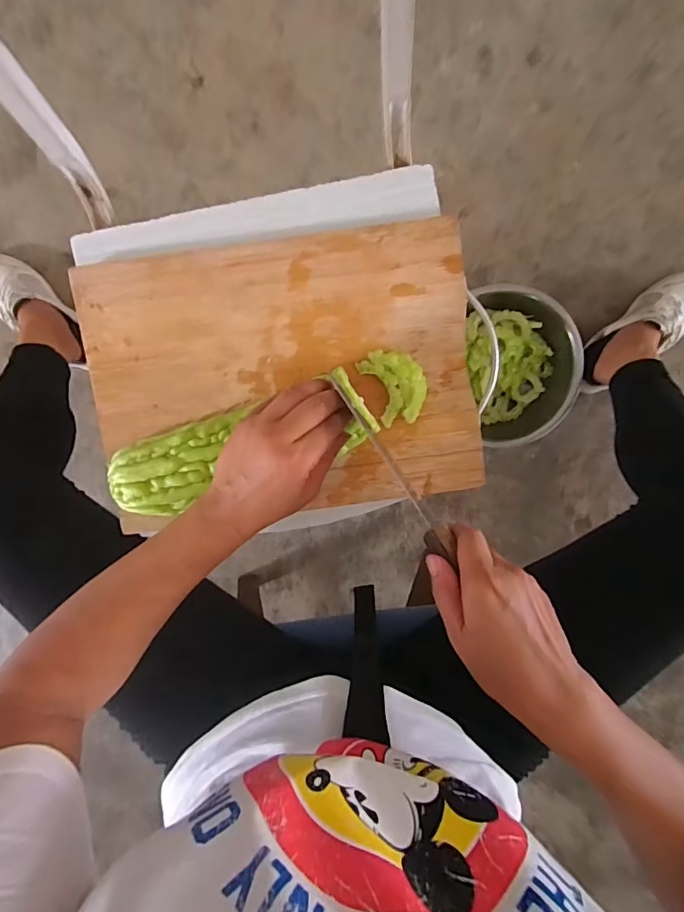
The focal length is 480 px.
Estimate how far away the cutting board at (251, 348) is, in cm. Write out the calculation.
Edges: (93, 400), (463, 350)
Physical size ~ 33.2 cm
Size in pixels = sqrt((463 - 93)**2 + (400 - 350)**2) = 373 px
Distance from the camera = focal length * physical size / size in pixels = 480 * 33.2 / 373 = 42.7 cm
